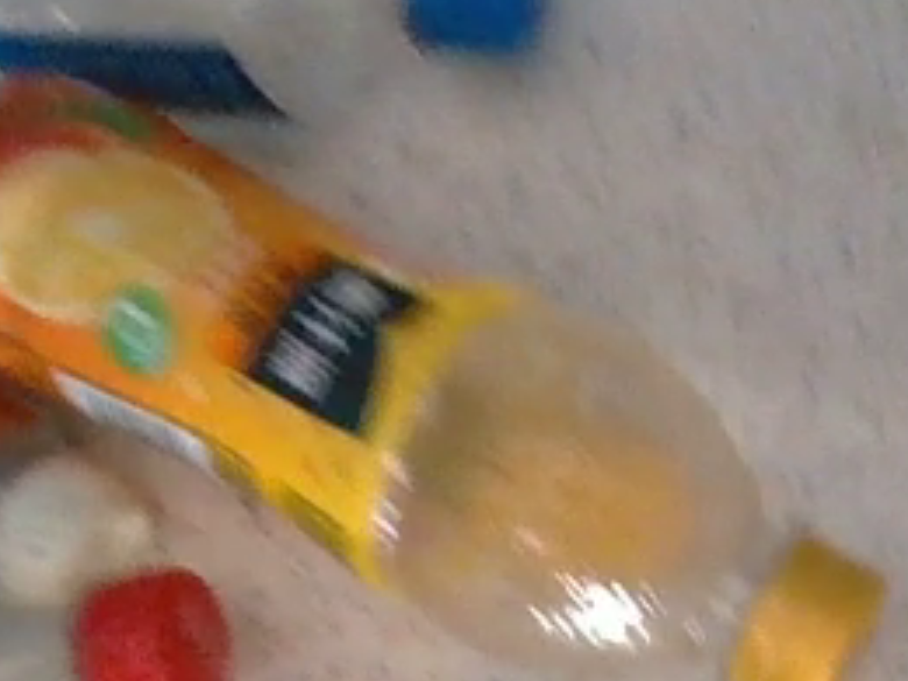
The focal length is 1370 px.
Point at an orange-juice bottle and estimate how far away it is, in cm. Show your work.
Position in the image: (480, 445)
Edge pixels: (312, 533), (458, 282)
Span in the image = √((458 − 312)² + (533 − 282)²) = 290 px
Actual span ≈ 5.2 cm
Depth = focal length × actual span / span in the image = 1370 × 5.2 / 290 = 24.6 cm
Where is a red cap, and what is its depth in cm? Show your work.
Position in the image: (155, 626)
Edge pixels: (75, 647), (228, 647)
Span in the image = 228 − 75 = 153 px
Actual span ≈ 2.8 cm
Depth = focal length × actual span / span in the image = 1370 × 2.8 / 153 = 25.1 cm
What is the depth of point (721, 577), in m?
0.24
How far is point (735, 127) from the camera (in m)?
0.29
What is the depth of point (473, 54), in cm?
31.1
